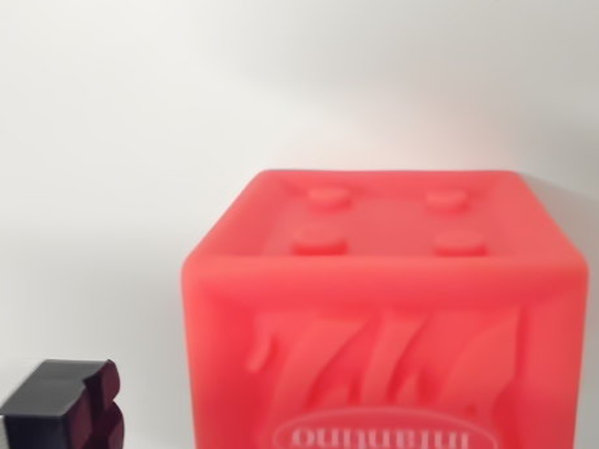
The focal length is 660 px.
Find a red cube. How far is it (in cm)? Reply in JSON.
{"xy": [383, 320], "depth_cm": 8.9}
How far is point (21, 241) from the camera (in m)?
0.138
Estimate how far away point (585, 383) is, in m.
0.148
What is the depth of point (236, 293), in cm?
8.6
